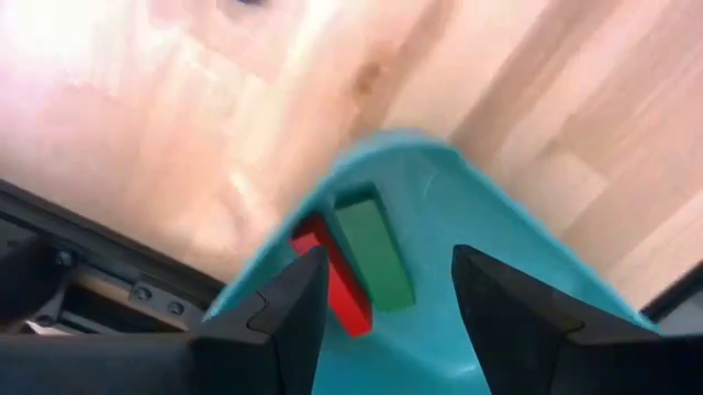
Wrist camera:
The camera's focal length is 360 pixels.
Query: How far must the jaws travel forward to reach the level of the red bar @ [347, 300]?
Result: The fingertips would draw level with the red bar @ [347, 300] after a forward move of 78mm.
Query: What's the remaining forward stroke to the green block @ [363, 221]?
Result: Ignoring sideways offset, the green block @ [363, 221] is ahead of the fingertips along the tool axis by 87mm.
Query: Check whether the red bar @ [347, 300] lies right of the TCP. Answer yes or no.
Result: No
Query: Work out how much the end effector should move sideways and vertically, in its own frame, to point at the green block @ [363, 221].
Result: The in-plane displacement from the gripper axis to the green block @ [363, 221] amounts to 6mm left and 23mm down.
